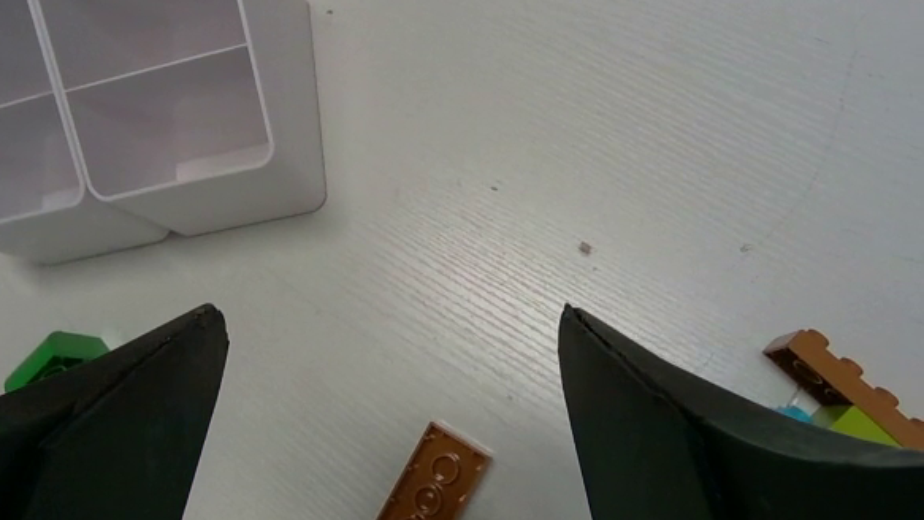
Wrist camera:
Question: Which direction, left or right in the image, do you nudge the green lego located at 62,351 to move it farther from the brown lego located at 442,473?
A: right
B: left
Answer: B

Question: Suppose a toss meant for the brown lego located at 442,473 hit the green lego located at 62,351 instead. Did it go wide to the left or right of the target, as seen by the camera?
A: left
B: right
Answer: A

Question: Treated as a south-up map, would the brown lego located at 442,473 lie to the north of the green lego located at 62,351?
A: yes
B: no
Answer: A

